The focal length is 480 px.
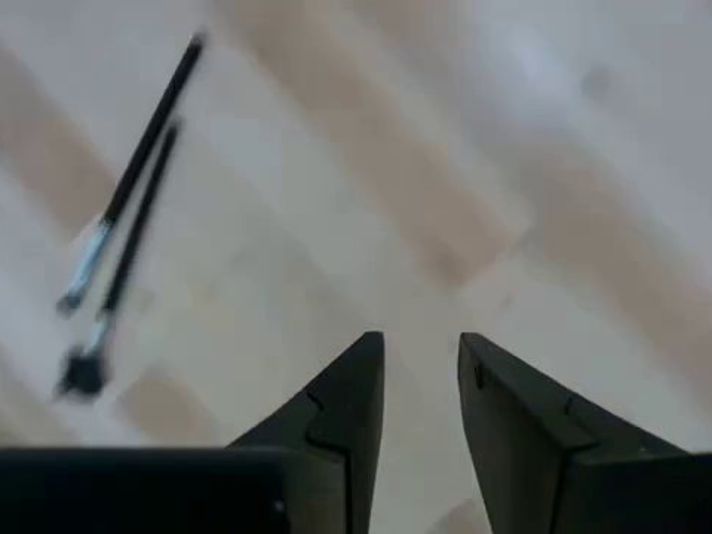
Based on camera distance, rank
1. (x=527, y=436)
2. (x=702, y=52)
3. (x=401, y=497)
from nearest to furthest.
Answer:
(x=527, y=436)
(x=702, y=52)
(x=401, y=497)

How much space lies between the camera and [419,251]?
0.219 meters

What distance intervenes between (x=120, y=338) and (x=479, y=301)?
0.184m

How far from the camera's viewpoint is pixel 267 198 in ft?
0.756

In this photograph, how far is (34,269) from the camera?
0.857 feet

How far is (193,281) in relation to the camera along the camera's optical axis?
0.799ft

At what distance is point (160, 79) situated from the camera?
9.23 inches

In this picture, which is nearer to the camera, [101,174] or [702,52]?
[702,52]

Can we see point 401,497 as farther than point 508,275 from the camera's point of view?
Yes

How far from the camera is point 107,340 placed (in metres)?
0.257

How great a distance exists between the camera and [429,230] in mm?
217

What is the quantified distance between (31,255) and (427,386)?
0.218m

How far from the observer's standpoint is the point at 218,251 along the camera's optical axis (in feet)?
0.783

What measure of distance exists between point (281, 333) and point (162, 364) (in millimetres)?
68

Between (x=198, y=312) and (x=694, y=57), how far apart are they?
248mm

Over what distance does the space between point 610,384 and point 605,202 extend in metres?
0.081

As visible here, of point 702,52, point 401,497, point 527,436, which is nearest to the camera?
point 527,436

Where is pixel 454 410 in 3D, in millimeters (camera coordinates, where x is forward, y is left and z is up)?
(224, -46, -67)

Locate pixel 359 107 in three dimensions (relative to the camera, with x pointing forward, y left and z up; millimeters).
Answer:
(217, -2, 72)

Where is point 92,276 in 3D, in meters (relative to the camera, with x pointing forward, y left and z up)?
(0.255, 0.136, -0.005)

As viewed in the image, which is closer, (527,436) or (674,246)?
(527,436)

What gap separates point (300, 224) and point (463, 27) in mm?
113

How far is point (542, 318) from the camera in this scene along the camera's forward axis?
211mm
